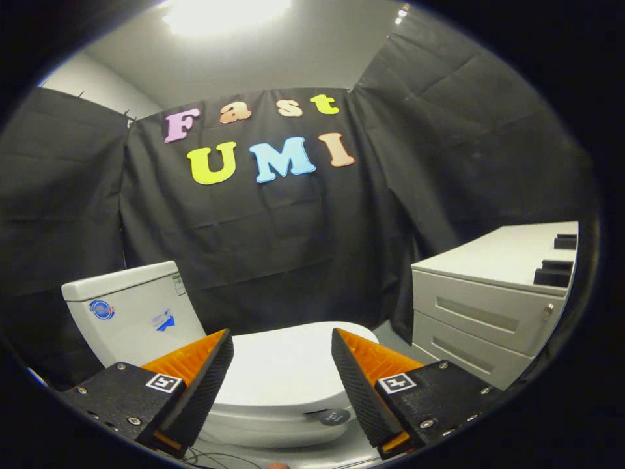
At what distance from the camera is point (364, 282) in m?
1.300

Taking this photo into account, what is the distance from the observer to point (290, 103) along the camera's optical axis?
52.89 inches

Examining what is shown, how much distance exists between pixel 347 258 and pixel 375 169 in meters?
0.703

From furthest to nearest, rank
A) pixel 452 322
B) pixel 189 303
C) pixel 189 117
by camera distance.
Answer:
pixel 189 117 → pixel 189 303 → pixel 452 322

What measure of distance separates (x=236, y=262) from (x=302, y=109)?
1371mm

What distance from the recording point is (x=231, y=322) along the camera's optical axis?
1.108 m

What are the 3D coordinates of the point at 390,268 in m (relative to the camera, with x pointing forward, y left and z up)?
(1.314, -0.522, -0.251)

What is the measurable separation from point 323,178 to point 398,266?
0.818 meters

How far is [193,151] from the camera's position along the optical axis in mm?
1168

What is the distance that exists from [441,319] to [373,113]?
1.460 metres

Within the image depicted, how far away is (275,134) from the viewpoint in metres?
1.284

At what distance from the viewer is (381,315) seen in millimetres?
1318

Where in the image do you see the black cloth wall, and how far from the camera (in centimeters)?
(270, 247), 119.7 centimeters

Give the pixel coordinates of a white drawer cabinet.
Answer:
(484, 313)

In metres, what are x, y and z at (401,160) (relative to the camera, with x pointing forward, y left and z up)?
(1.119, -0.552, 0.510)

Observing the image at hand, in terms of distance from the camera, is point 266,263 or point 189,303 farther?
point 266,263

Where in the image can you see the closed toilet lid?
(282, 375)

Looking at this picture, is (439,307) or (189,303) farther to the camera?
(189,303)

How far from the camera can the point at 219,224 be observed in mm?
1149

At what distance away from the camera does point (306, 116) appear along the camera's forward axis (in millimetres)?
1349
